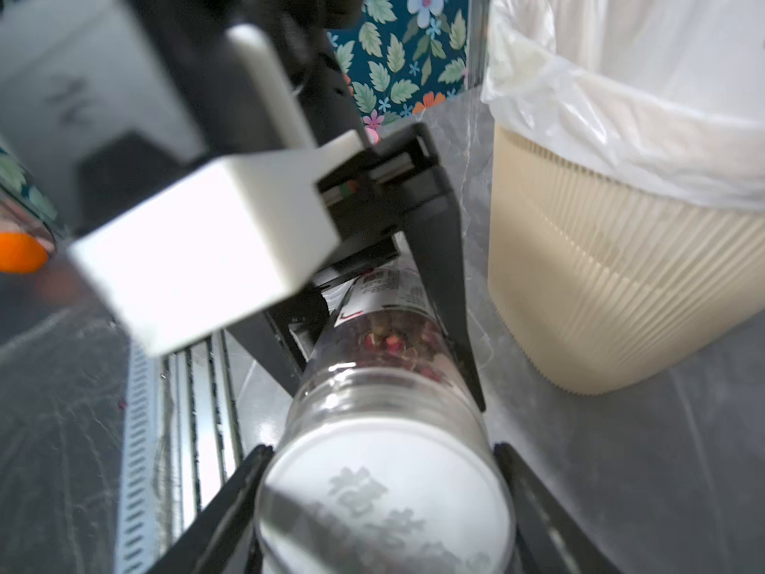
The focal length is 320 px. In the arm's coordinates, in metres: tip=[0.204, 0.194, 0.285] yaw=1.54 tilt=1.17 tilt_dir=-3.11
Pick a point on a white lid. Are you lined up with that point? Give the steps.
White lid: at (402, 501)
Spot straight below the gripper: (373, 462)
Gap right in the image ~ 0.009 m
Gap up in the image ~ -0.012 m
Image right, in the arm's axes = (cos(yaw), sin(yaw)) = (cos(1.54), sin(1.54)) = (0.031, 1.000)
Image up, in the arm's axes = (-sin(yaw), cos(yaw)) = (-1.000, 0.031)
Move = gap right * image right + gap up * image up = 0.009 * (0.031, 1.000) + (-0.012) * (-1.000, 0.031) = (0.012, 0.009) m
New position = tip + move = (0.204, 0.194) + (0.012, 0.009) = (0.216, 0.203) m
Length of the move = sqrt(0.012**2 + 0.009**2) = 0.015 m
Lined up (within 0.02 m)? 0.015 < 0.02, so yes
